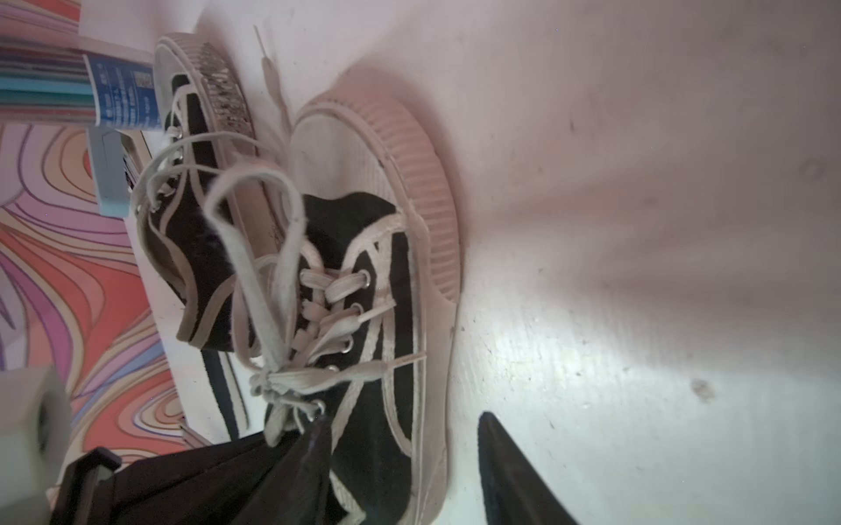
As seen from the camera, a string stretched from the gripper to the white shoelace at (287, 378) would run in which direction, left or right? Format: JSON
Answer:
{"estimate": "left"}
Is more or less of the white shoelace at (287, 378) found on the photo's right half than on its left half? Format: JSON
Answer:
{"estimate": "less"}
